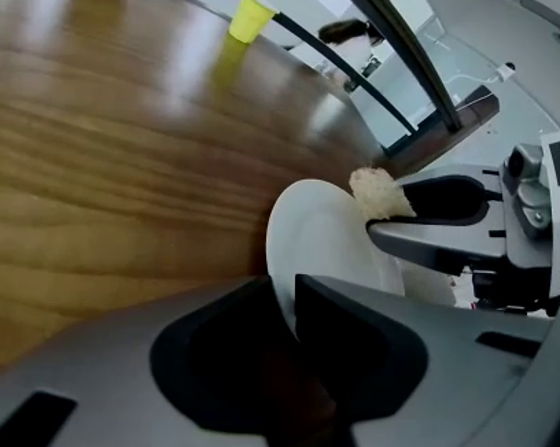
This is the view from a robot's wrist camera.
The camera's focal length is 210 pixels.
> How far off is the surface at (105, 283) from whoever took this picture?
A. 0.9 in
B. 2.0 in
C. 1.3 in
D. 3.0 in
D. 3.0 in
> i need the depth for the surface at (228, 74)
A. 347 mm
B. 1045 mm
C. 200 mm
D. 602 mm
C. 200 mm
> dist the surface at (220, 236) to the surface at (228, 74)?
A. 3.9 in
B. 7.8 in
B. 7.8 in
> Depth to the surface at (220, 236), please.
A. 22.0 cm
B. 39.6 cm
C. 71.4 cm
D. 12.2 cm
D. 12.2 cm
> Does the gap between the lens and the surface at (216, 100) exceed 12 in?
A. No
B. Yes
A. No
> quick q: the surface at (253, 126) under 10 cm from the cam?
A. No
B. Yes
A. No
